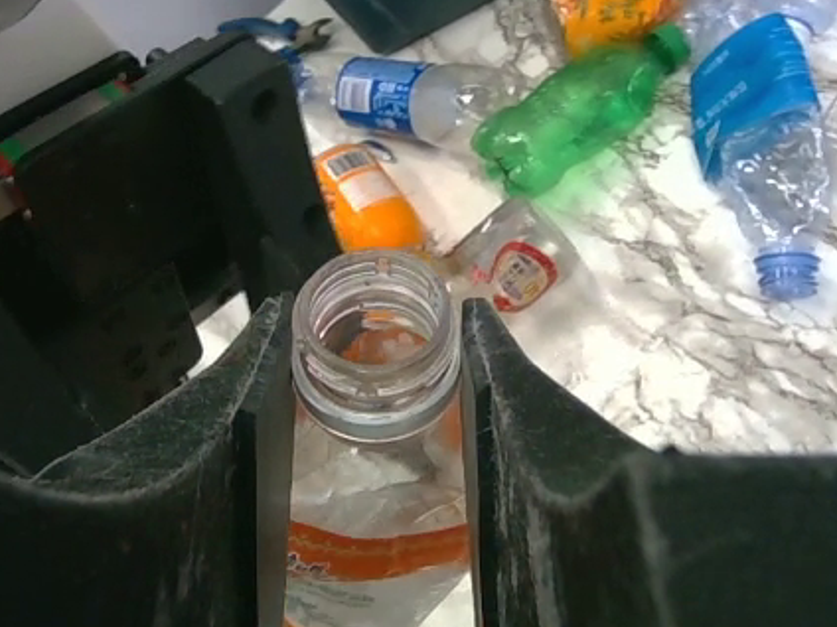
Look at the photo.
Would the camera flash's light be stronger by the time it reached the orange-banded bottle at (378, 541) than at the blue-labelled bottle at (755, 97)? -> Yes.
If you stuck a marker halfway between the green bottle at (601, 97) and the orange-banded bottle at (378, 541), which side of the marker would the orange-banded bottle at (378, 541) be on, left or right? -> Left.
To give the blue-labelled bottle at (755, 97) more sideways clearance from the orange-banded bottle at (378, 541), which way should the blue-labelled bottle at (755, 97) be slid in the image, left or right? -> Right.
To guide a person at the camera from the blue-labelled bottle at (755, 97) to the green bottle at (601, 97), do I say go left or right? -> Left.
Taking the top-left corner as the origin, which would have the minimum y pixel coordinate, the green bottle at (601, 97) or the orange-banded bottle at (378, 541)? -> The green bottle.
